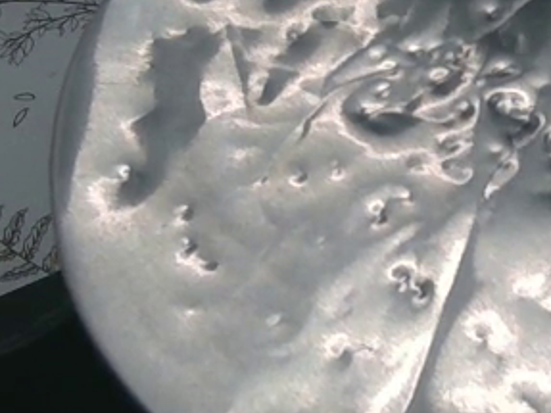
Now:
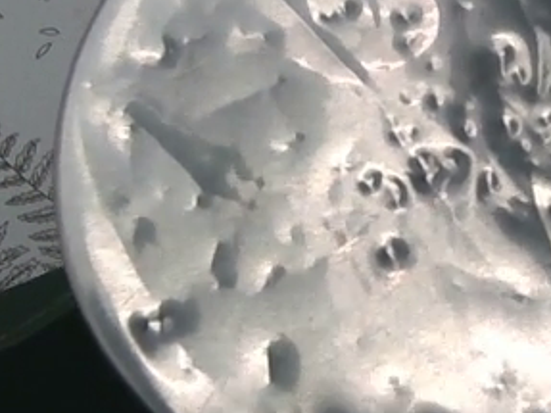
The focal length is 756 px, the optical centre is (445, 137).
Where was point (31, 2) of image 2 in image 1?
[2, 68]
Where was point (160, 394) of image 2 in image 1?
moved
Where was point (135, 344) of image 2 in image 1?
moved
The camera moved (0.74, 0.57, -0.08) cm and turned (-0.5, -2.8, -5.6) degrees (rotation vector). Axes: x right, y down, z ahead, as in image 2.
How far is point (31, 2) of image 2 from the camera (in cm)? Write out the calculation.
Match in image 1: (2, 68)
Lens distortion: too large to triangulate
Depth by eye ~ 19.5 cm
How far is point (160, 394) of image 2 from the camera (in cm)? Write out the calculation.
Match in image 1: it moved, so can't triangulate
Depth by eye ~ 6.8 cm
